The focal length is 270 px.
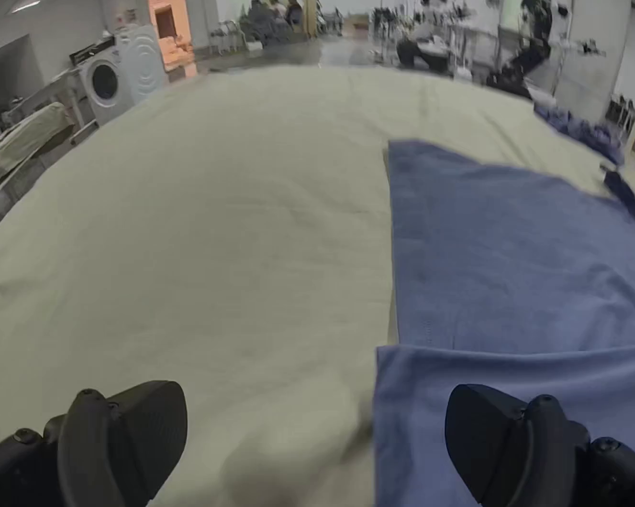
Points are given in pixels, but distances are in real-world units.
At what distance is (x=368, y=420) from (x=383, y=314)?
0.220ft

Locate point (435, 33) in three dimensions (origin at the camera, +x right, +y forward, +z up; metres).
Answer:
(1.729, 2.908, 3.270)

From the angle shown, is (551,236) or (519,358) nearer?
(519,358)

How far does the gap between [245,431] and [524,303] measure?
206 mm

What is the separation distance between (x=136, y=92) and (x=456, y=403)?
276.0 cm

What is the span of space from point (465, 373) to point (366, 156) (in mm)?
248

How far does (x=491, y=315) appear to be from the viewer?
0.16m

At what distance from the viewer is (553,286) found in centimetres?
17.1

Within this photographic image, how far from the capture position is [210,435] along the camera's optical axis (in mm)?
117

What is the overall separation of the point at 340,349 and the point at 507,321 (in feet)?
0.39

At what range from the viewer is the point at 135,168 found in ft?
1.04

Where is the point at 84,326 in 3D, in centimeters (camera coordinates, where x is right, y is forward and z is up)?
(-18.2, 15.6, -5.6)

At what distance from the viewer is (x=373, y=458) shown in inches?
4.32

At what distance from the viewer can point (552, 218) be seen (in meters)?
0.23

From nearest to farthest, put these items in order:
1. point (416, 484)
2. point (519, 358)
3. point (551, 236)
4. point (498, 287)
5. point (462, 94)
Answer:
1. point (416, 484)
2. point (519, 358)
3. point (498, 287)
4. point (551, 236)
5. point (462, 94)

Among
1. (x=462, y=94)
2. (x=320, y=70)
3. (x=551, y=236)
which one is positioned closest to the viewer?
(x=551, y=236)

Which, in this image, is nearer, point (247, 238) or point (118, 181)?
point (247, 238)

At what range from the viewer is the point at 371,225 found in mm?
221

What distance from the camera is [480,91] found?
2.058 ft

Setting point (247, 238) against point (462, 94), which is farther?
point (462, 94)

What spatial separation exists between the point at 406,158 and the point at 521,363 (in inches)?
9.49

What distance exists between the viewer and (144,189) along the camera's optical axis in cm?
27.7

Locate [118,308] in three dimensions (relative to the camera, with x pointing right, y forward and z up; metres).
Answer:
(-0.152, 0.169, -0.041)
